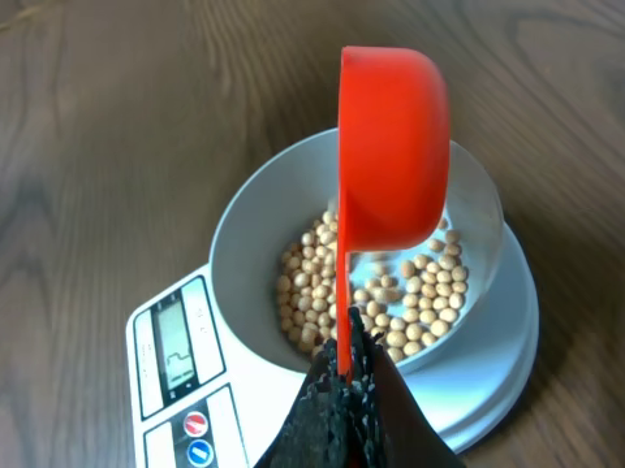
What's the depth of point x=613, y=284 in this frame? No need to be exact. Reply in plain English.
From the viewpoint of this photo, point x=613, y=284 is 8 in away.
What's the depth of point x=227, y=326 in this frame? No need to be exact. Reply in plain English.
From the viewpoint of this photo, point x=227, y=326 is 6 in away.
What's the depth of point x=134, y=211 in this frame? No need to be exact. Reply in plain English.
From the viewpoint of this photo, point x=134, y=211 is 14 in away.
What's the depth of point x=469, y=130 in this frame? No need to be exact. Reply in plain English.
From the viewpoint of this photo, point x=469, y=130 is 11 in away.
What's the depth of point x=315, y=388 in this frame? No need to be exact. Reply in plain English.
From the viewpoint of this photo, point x=315, y=388 is 3 in away.
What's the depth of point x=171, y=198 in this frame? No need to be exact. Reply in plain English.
From the viewpoint of this photo, point x=171, y=198 is 14 in away.
